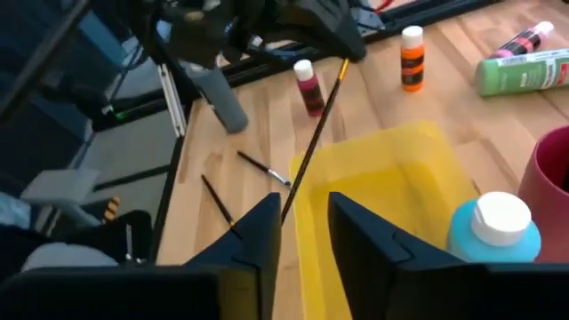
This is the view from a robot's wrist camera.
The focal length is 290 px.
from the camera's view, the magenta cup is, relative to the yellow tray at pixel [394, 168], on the right.
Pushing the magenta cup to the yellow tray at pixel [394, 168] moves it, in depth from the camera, farther
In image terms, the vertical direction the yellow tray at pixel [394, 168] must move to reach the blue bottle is down.
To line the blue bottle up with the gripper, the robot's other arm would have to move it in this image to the left.
